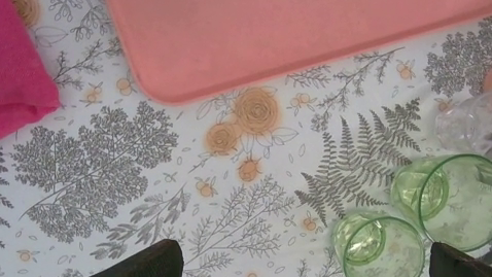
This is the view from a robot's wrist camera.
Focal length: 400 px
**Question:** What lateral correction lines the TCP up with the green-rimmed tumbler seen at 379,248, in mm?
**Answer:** I'd say 79 mm right.

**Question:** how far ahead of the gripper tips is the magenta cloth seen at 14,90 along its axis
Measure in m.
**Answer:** 0.188 m from the fingertips.

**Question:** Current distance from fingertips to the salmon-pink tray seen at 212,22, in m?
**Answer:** The salmon-pink tray seen at 212,22 is 0.290 m away.

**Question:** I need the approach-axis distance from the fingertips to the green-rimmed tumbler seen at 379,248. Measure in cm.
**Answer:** 15.1 cm forward.

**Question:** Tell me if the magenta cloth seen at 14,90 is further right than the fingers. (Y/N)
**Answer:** N

